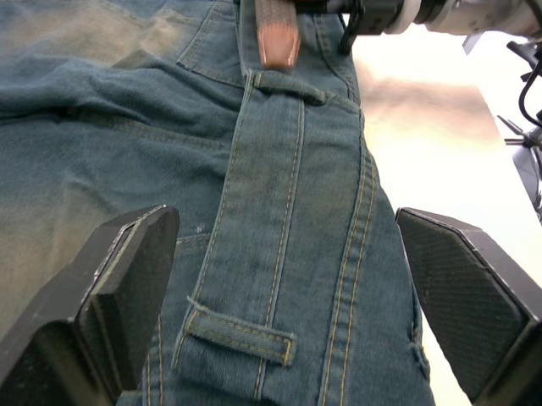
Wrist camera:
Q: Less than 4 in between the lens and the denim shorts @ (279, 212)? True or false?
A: false
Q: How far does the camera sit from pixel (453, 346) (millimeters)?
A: 75 mm
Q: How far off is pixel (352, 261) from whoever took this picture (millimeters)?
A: 177 mm
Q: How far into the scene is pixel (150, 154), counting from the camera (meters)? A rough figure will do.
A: 0.20 m
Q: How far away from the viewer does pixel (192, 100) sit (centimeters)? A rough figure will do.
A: 23 cm
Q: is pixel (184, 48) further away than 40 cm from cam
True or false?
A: false
